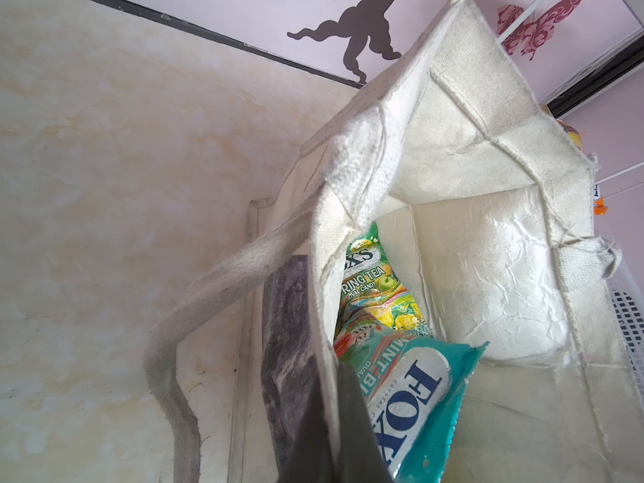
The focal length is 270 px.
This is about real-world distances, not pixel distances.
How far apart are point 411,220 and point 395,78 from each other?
0.762 ft

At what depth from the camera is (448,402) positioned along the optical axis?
0.161 meters

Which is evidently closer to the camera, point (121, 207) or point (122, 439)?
point (122, 439)

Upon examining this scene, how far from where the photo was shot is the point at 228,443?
280 millimetres

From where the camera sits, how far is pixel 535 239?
21.6 cm

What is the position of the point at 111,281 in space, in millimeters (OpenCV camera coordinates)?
(-212, 37, 283)

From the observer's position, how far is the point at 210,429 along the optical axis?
278mm

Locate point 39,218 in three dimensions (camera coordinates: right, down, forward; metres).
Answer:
(-0.278, -0.022, 0.277)

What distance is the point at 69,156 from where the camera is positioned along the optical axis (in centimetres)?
30.4

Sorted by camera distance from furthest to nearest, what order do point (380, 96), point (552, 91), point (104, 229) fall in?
point (552, 91) > point (104, 229) > point (380, 96)

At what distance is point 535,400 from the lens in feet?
0.810

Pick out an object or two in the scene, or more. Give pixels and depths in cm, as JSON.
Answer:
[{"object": "green packet", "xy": [368, 288], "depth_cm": 30.6}, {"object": "teal packet", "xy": [413, 401], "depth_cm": 16.8}]

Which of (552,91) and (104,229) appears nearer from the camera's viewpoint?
(104,229)

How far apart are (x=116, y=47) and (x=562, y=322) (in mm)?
593

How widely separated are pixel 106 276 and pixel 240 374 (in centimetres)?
16.6

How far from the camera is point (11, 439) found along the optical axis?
227 millimetres

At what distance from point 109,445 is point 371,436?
0.958 feet

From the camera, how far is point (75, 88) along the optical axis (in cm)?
32.9
